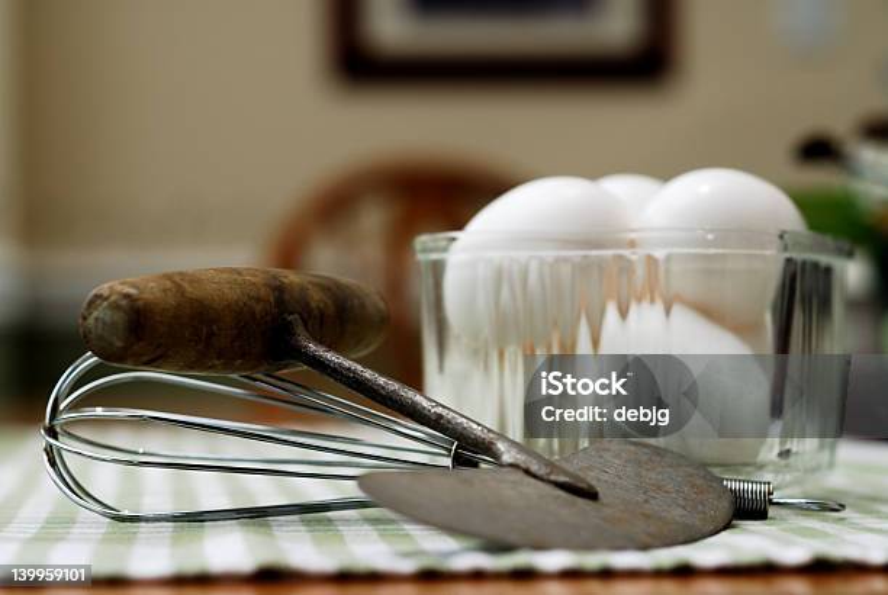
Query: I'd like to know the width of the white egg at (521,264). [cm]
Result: 3.7 cm.
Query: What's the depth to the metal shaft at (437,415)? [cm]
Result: 40.5 cm.
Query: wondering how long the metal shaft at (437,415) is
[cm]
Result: 7.9 cm.
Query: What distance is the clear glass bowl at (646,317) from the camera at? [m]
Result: 0.463 m.
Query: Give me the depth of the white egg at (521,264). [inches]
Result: 18.6 in.
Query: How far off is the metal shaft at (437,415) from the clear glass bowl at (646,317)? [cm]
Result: 8.3 cm.
